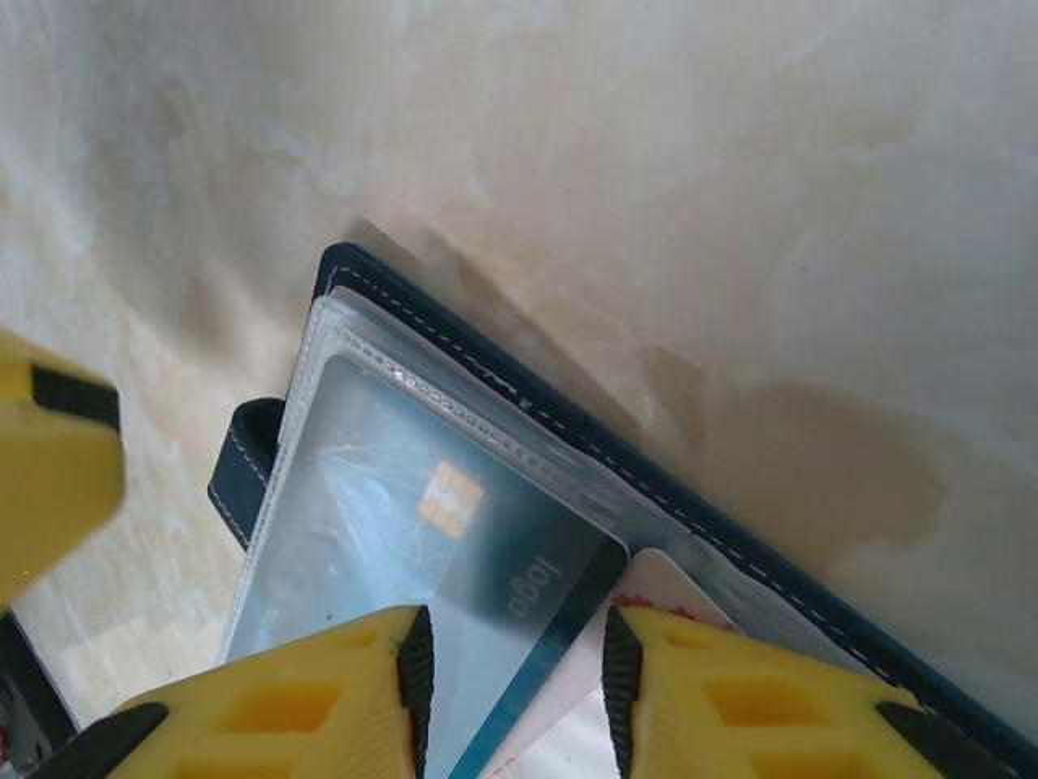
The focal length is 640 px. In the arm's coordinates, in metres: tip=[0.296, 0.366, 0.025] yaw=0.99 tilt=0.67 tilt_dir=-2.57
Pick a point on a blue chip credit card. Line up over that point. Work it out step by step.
Blue chip credit card: at (424, 529)
Spot straight below the gripper: (533, 629)
Error right in the picture: about -0.017 m
Error up in the picture: about 0.014 m
Picture right, in the arm's axes = (cos(yaw), sin(yaw)) = (cos(0.99), sin(0.99)) = (0.549, 0.836)
Picture up, in the arm's axes = (-sin(yaw), cos(yaw)) = (-0.836, 0.549)
Move = error right * picture right + error up * picture up = -0.017 * (0.549, 0.836) + 0.014 * (-0.836, 0.549) = (-0.021, -0.007) m
Target = tip + move = (0.296, 0.366) + (-0.021, -0.007) = (0.275, 0.359) m
Length of the move = sqrt((-0.021)^2 + (-0.007)^2) = 0.022 m
Lined up before moving (within 0.02 m)? 0.022 >= 0.02, so no
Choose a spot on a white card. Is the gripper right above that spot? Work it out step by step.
White card: at (681, 598)
Spot straight below the gripper: (533, 629)
Error right in the picture: about 0.021 m
Error up in the picture: about 0.010 m
Picture right, in the arm's axes = (cos(yaw), sin(yaw)) = (cos(0.99), sin(0.99)) = (0.549, 0.836)
Picture up, in the arm's axes = (-sin(yaw), cos(yaw)) = (-0.836, 0.549)
Move = error right * picture right + error up * picture up = 0.021 * (0.549, 0.836) + 0.010 * (-0.836, 0.549) = (0.003, 0.023) m
Target = tip + move = (0.296, 0.366) + (0.003, 0.023) = (0.299, 0.389) m
Length of the move = sqrt(0.003^2 + 0.023^2) = 0.023 m
Lined up (within 0.02 m)? 0.023 >= 0.02, so no
